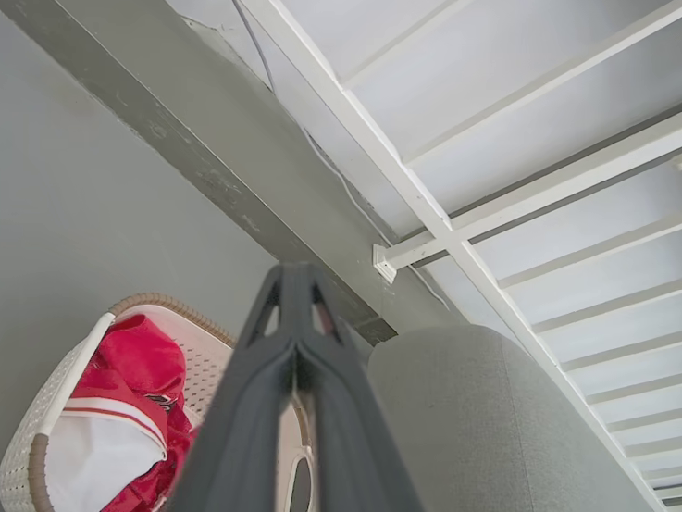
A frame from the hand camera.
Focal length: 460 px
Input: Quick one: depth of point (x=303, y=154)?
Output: 0.966 meters.
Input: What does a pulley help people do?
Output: A pulley helps people lift heavy loads by guiding a rope over a wheel.
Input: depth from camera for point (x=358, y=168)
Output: 1.115 meters.
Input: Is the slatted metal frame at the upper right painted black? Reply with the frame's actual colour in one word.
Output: White
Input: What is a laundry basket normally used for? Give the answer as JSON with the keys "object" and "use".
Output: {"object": "laundry basket", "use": "holding and carrying clothes"}
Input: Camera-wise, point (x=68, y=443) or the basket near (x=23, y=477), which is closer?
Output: The basket near (x=23, y=477).
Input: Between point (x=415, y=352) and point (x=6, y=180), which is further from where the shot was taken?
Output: Point (x=415, y=352).
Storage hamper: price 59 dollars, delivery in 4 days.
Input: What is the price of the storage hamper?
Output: 59 dollars
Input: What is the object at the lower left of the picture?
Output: It is a basket with clothes or fabric in it.
